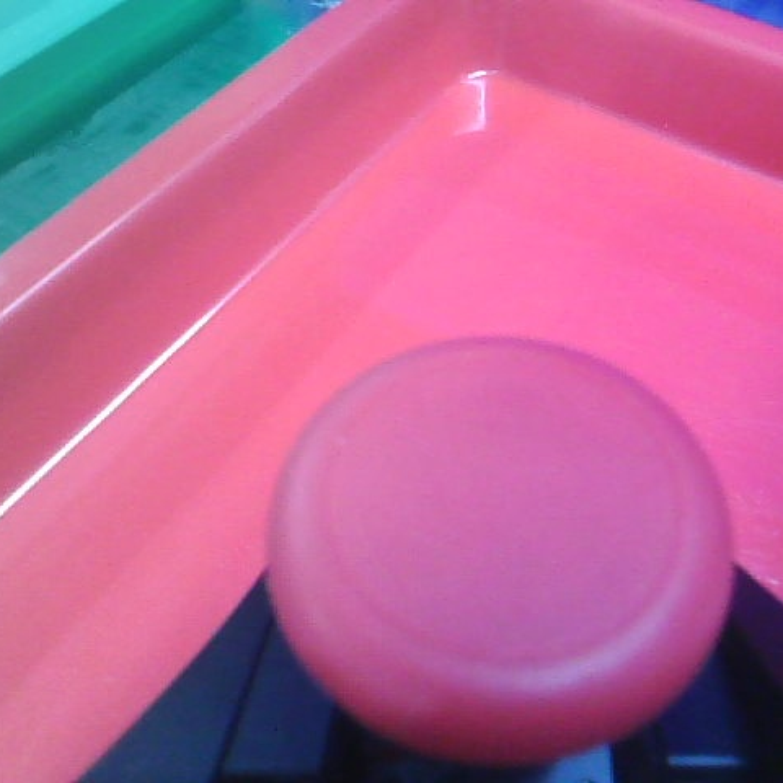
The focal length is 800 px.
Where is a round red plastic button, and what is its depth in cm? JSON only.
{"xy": [499, 539], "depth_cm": 7.0}
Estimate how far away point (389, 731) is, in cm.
6.4
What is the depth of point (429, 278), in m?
0.20
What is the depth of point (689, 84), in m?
0.22
